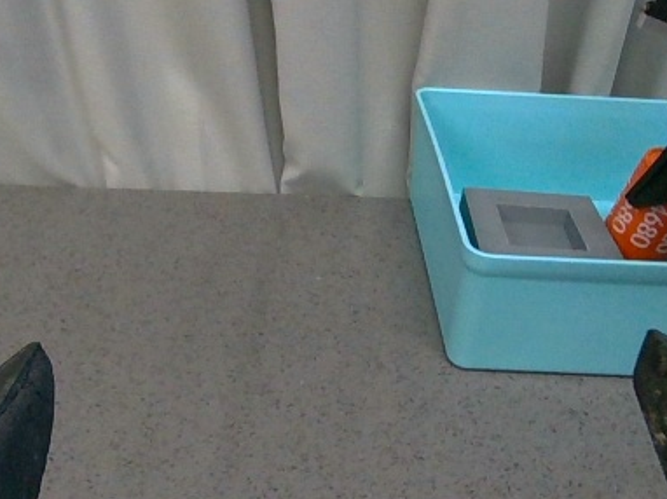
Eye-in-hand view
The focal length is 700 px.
Operator: Is the distance from the camera to the surface at (629, 330) greater than the distance to the surface at (329, 260)? Return a boolean.
Robot: False
Operator: Is the distance from the camera to the surface at (385, 444) greater than the distance to the surface at (601, 68)? Return a boolean.
Robot: False
Operator: Is the distance from the camera to the surface at (44, 299) greater than the distance to the surface at (500, 166)? Return a boolean.
Robot: False
Operator: What distance is the surface at (357, 227) from the camera at (cm)? Number only.
Robot: 61.4
Operator: Estimate, in the real 3D scene, the distance from the surface at (601, 68) to the surface at (500, 166). (Unit: cm) Number only.
Robot: 11.6
Operator: How far is the surface at (329, 260) located from the surface at (357, 227) (cm)? Number only.
Robot: 5.7
